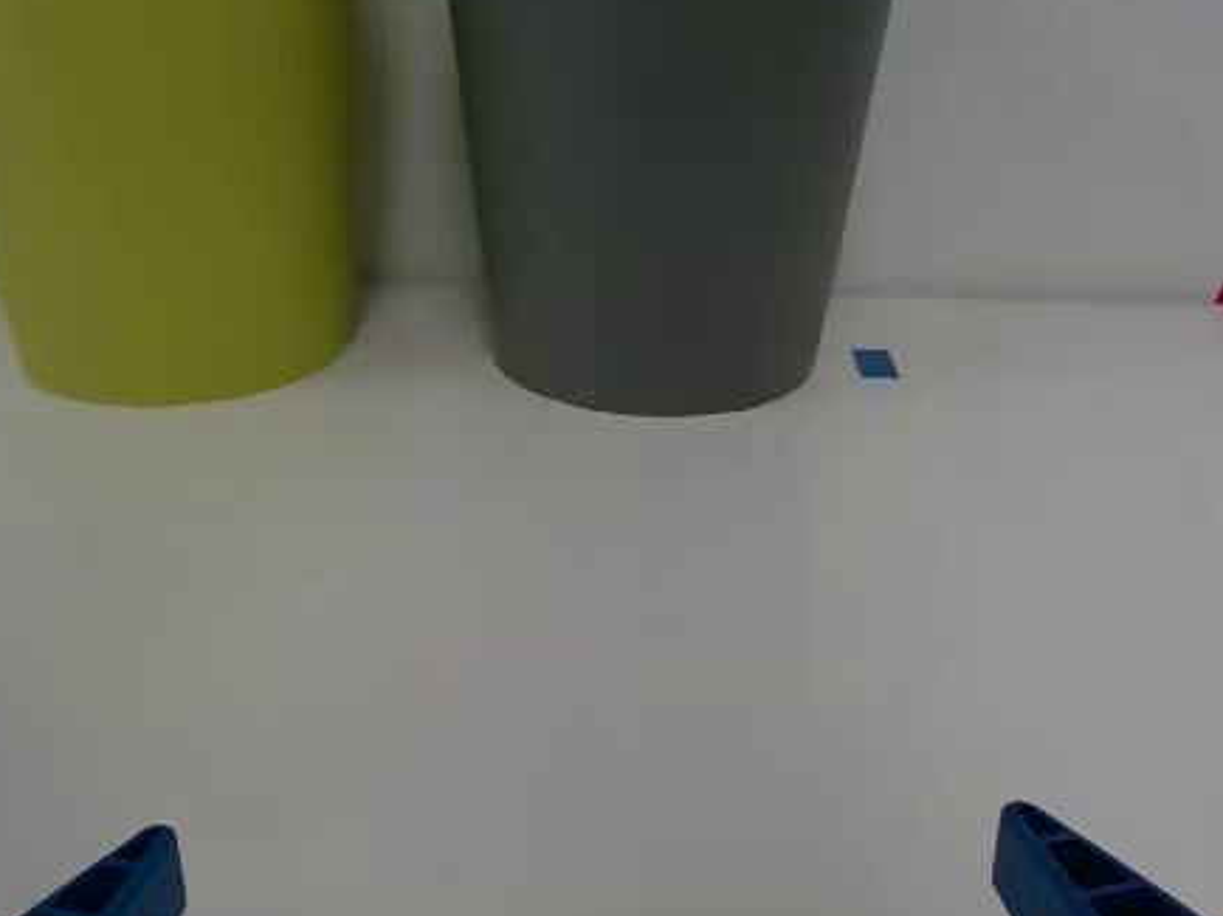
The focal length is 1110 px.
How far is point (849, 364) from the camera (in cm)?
53.7
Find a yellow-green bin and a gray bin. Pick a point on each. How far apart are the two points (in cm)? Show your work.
Yellow-green bin: at (142, 77), depth ≈ 41.1 cm
Gray bin: at (666, 77), depth ≈ 40.1 cm
Gap in the image plane ≈ 19.5 cm
Depth gap = 41.1 - 40.1 = 1.0 cm
Straight-line distance = sqrt(gap in the image plane^2 + depth gap^2) = sqrt(19.5^2 + 1.0^2) = 19.5 cm
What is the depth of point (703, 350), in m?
0.466
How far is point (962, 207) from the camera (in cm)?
60.6
